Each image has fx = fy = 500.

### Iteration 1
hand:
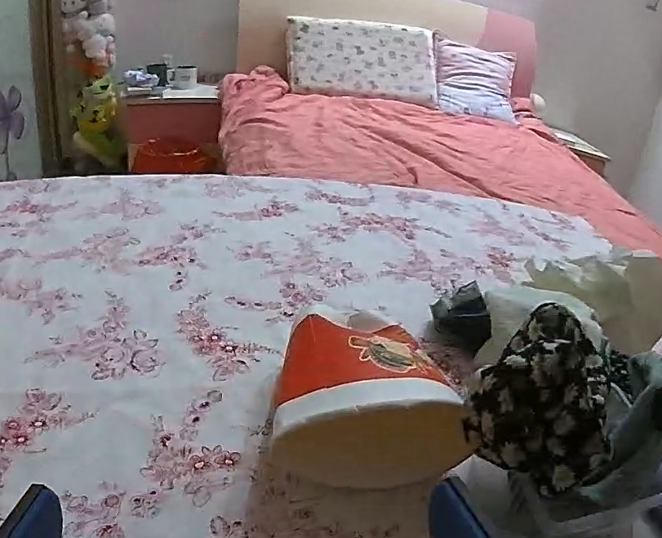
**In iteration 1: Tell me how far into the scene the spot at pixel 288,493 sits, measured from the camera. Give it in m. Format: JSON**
{"answer_m": 0.18}


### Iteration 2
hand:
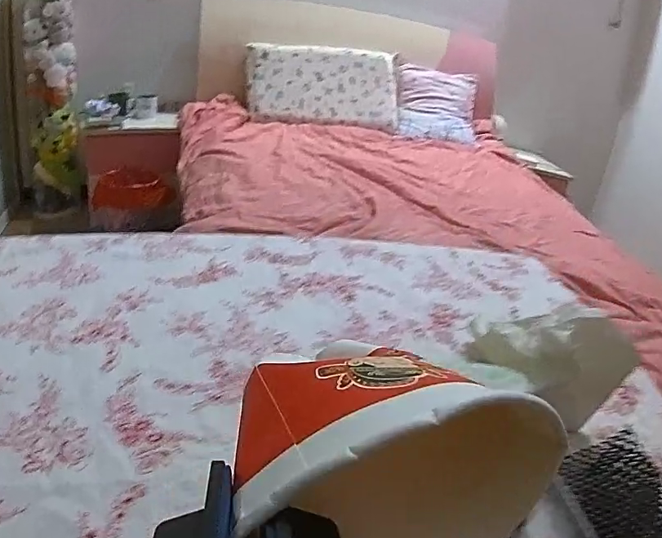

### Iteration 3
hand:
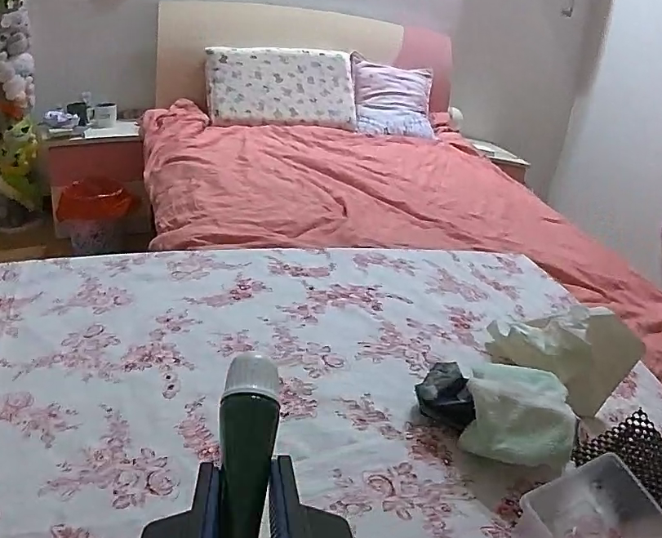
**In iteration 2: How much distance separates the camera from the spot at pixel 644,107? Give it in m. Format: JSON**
{"answer_m": 2.65}

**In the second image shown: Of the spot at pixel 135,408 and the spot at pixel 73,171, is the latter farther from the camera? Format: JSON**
{"answer": true}

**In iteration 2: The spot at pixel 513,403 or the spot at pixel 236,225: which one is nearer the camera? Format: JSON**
{"answer": "spot at pixel 513,403"}

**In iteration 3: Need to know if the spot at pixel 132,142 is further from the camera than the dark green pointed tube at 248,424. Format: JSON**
{"answer": true}

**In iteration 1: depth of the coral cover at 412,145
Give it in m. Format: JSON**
{"answer_m": 1.62}

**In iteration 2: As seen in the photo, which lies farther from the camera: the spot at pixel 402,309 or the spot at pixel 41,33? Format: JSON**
{"answer": "spot at pixel 41,33"}

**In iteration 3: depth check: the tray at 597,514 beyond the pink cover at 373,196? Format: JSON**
{"answer": false}

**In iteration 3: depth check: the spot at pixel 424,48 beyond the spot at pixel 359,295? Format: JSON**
{"answer": true}

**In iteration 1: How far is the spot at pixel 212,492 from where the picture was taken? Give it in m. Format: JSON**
{"answer_m": 0.18}

